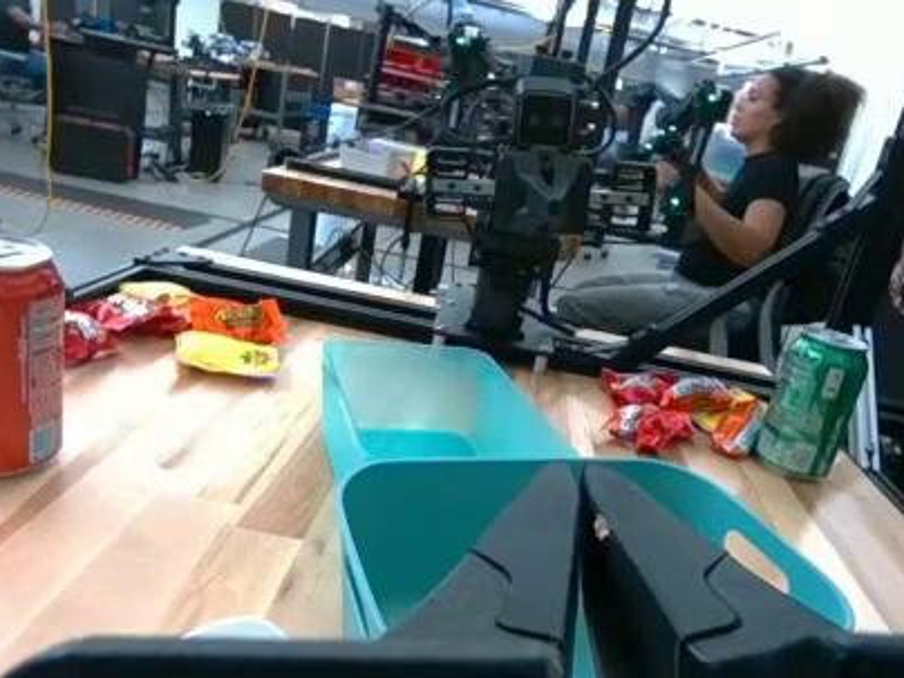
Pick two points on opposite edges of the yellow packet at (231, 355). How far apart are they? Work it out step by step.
Actual span ~ 7.9 cm
Opposite edges: (178, 345), (277, 365)
Apparent span = sqrt((277 - 178)**2 + (365 - 345)**2) = 101 px
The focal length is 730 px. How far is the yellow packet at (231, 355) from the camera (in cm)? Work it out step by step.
Depth = focal length * actual span / apparent span = 730 * 7.9 / 101 = 57.1 cm
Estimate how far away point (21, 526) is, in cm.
36.6
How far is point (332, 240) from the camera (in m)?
2.059
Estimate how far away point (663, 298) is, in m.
2.187
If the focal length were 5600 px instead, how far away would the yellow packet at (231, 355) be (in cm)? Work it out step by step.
Depth = focal length * actual span / apparent span = 5600 * 7.9 / 101 = 438.0 cm
